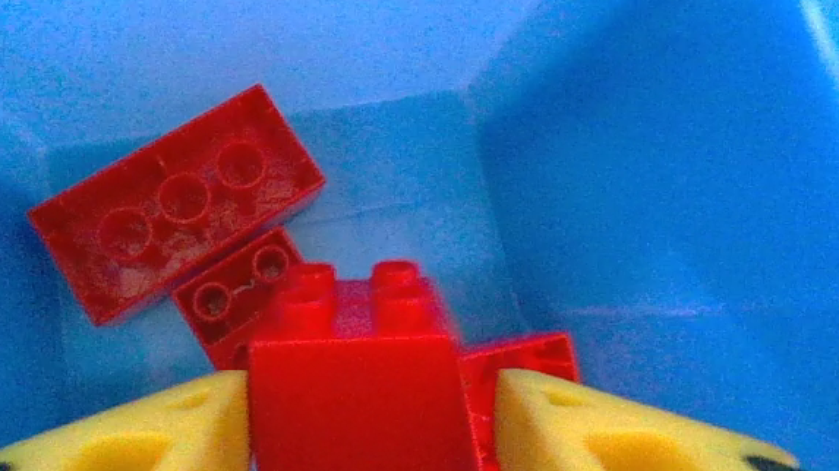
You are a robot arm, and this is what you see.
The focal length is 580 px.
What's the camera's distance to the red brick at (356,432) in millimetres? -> 85
